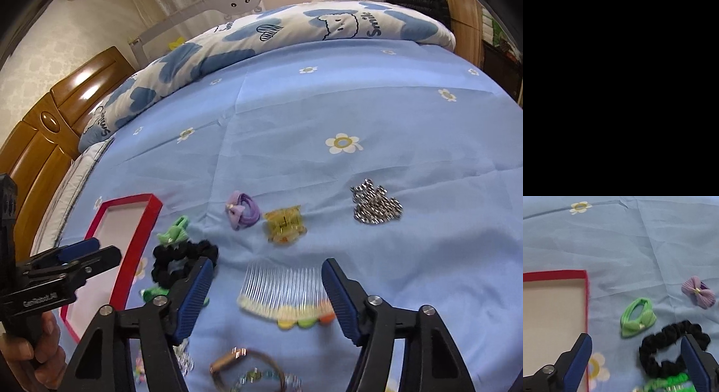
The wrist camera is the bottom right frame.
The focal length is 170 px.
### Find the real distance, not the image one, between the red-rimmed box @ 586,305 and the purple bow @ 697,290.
Close to 0.144 meters.

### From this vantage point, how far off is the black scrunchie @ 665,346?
0.170 meters, roughly.

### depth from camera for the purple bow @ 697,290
The depth is 0.206 meters.

